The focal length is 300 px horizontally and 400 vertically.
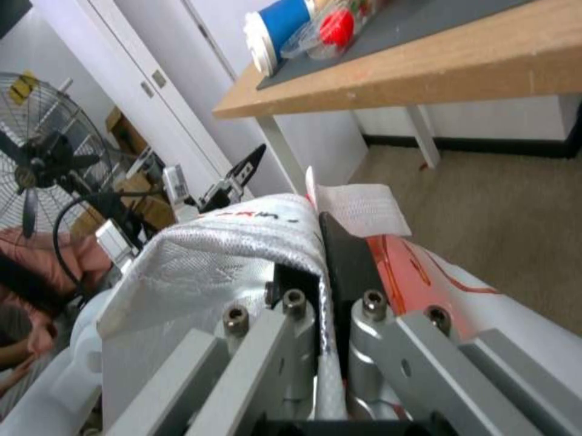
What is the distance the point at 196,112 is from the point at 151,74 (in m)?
0.221

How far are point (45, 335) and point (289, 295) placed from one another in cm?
176.3

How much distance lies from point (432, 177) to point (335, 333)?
4.070 ft

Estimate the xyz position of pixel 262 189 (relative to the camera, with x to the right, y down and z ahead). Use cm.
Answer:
(-14.0, -11.4, 139.5)

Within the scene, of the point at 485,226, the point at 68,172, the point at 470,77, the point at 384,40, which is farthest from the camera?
the point at 68,172

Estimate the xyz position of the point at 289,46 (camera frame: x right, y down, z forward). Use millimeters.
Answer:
(-5, -219, 486)

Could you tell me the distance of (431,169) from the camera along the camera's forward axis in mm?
1223

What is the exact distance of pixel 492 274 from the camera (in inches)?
33.30

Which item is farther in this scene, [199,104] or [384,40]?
[199,104]

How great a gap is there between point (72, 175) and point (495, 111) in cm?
155.0

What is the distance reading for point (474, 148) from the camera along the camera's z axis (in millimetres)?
1109

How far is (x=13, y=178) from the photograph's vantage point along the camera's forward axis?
1.016 meters

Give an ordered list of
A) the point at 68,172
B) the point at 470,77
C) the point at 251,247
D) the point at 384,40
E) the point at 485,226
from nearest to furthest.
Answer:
the point at 251,247, the point at 470,77, the point at 384,40, the point at 485,226, the point at 68,172

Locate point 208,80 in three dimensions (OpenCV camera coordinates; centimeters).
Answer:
(-34.2, -43.2, 119.5)

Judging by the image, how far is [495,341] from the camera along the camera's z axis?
0.247ft

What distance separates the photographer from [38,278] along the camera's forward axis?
1.330m

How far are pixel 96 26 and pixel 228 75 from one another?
1.544 ft

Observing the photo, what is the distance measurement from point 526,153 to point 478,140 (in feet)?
0.503

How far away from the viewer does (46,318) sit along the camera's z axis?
138.1 centimetres

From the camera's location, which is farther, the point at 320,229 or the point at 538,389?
the point at 320,229

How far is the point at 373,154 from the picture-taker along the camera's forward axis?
1.576 m

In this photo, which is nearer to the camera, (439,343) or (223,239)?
(439,343)

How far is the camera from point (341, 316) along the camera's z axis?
0.097 meters
